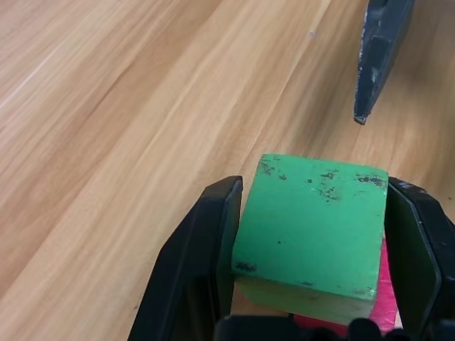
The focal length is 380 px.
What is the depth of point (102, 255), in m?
0.204
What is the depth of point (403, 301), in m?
0.099
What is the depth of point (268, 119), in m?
0.249
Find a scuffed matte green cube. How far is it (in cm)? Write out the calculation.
Location: (307, 250)
Endpoints: (239, 229), (380, 248)
Size in the image = √((380 - 239)² + (248 - 229)²) = 142 px
Physical size ≈ 3.8 cm
Distance = focal length · physical size / size in the image = 380 · 3.8 / 142 = 10.2 cm
